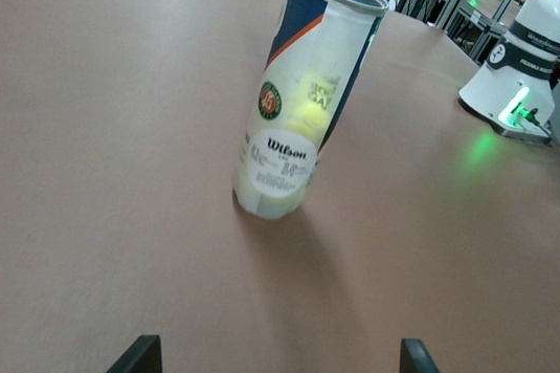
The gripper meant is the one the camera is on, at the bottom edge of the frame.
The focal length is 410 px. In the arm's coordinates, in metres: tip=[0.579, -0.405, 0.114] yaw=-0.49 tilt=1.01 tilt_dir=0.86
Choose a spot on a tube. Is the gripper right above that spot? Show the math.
Tube: at (299, 99)
Going straight down, the gripper lands: below the picture
Error right in the picture ≈ -0.001 m
Error up in the picture ≈ 0.207 m
Picture right, in the arm's axes = (cos(yaw), sin(yaw)) = (cos(-0.49), sin(-0.49)) = (0.882, -0.471)
Picture up, in the arm's axes = (-sin(yaw), cos(yaw)) = (0.471, 0.882)
Move = error right × picture right + error up × picture up = -0.001 × (0.882, -0.471) + 0.207 × (0.471, 0.882) = (0.097, 0.183) m
Target = tip + move = (0.579, -0.405) + (0.097, 0.183) = (0.676, -0.222) m
Length of the move = √(0.097² + 0.183²) = 0.207 m
Lined up (within 0.02 m)? 0.207 ≥ 0.02, so no
